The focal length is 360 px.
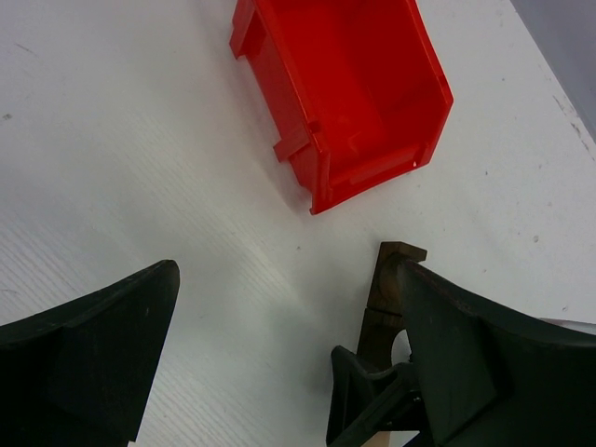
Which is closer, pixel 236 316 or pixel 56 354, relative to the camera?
pixel 56 354

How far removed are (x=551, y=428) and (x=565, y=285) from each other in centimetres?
44.1

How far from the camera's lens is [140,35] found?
26.8 centimetres

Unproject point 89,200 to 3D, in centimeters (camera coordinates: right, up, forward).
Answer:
(-14.8, 1.8, 24.9)

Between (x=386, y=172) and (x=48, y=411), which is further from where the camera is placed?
(x=386, y=172)

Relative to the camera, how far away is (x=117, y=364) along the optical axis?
0.337 feet

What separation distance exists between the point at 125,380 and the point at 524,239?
0.41m

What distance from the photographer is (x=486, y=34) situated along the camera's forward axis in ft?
1.29

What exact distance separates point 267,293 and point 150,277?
0.560 feet

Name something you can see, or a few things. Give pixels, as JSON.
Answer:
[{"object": "dark column", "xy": [393, 279]}]

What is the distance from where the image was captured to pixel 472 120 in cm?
37.9

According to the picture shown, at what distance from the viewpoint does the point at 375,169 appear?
290 millimetres

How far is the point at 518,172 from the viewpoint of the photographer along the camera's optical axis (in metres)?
0.40

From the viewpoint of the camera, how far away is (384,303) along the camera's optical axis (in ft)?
1.01

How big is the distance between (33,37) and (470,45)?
394 mm

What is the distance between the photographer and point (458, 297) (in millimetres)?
100

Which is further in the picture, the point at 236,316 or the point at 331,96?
the point at 331,96

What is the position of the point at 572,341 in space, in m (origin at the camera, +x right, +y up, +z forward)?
(0.048, -0.021, 0.064)
